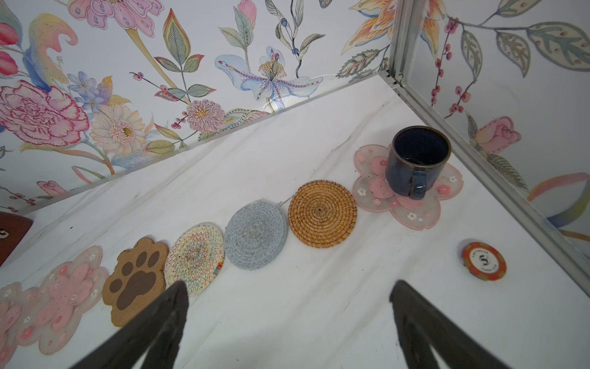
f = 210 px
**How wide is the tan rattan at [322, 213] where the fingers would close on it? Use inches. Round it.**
Looks like 4 in.

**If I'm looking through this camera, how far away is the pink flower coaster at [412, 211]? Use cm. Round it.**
Roughly 29 cm from the viewpoint.

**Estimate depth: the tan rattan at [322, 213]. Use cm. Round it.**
Its depth is about 32 cm.

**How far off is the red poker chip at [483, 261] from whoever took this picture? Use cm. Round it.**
Estimated at 24 cm.

